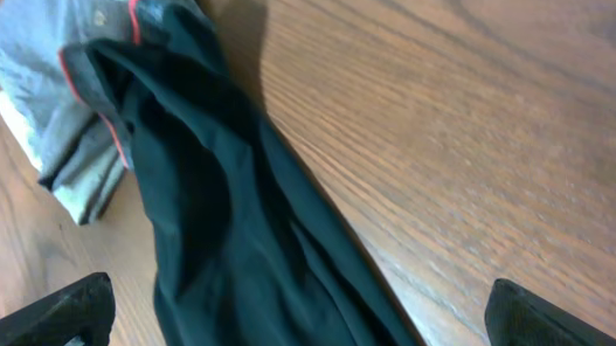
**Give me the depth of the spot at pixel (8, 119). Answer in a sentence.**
Relative to the camera, the spot at pixel (8, 119) sits at a depth of 534 millimeters.

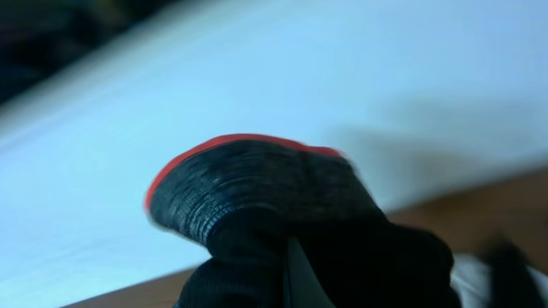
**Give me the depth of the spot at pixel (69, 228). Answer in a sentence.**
Relative to the camera, the spot at pixel (69, 228) sits at a depth of 485 millimeters.

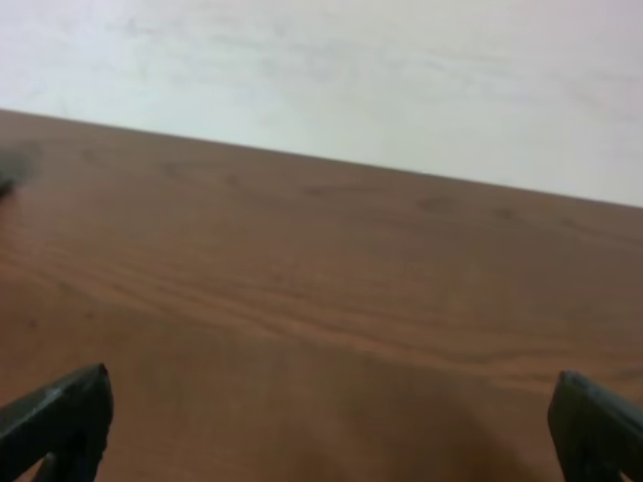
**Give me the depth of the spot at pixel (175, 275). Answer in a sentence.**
Relative to the camera, the spot at pixel (175, 275) sits at a depth of 392 millimeters.

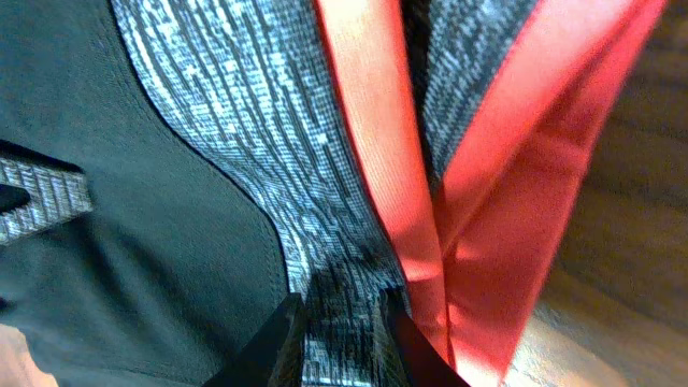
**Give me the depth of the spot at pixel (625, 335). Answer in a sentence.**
Relative to the camera, the spot at pixel (625, 335) sits at a depth of 85 millimeters.

